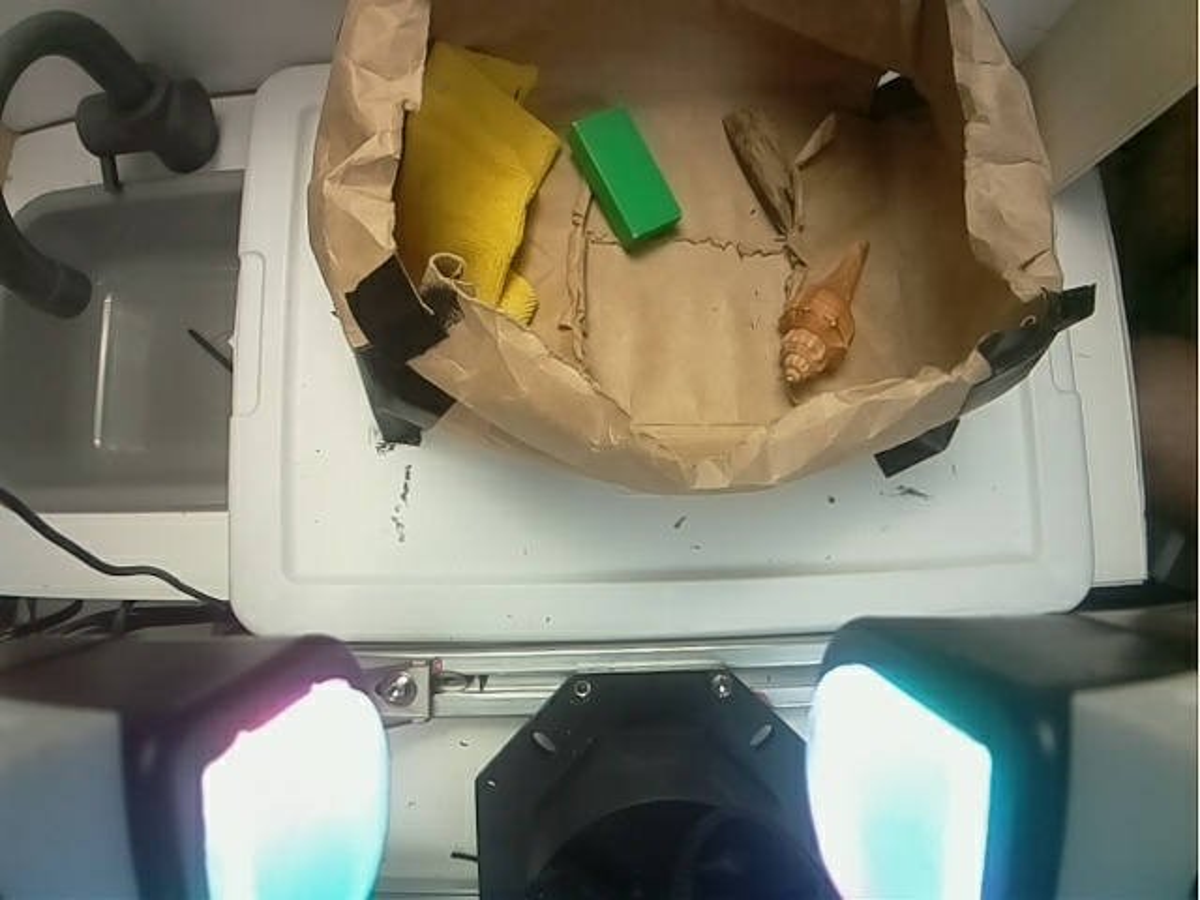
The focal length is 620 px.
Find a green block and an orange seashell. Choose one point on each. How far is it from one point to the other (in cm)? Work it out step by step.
Green block: at (623, 173), depth ≈ 27.8 cm
Orange seashell: at (825, 323), depth ≈ 26.6 cm
Gap across the image ≈ 11.2 cm
Depth gap = 27.8 - 26.6 = 1.2 cm
Total distance = √(gap across the image² + depth gap²) = √(11.2² + 1.2²) = 11.3 cm
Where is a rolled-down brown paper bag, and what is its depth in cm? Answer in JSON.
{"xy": [619, 439], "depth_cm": 16.2}
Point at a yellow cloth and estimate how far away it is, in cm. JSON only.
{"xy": [467, 165], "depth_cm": 26.7}
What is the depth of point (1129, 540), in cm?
27.5
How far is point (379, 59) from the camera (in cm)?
18.7
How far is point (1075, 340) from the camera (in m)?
0.28
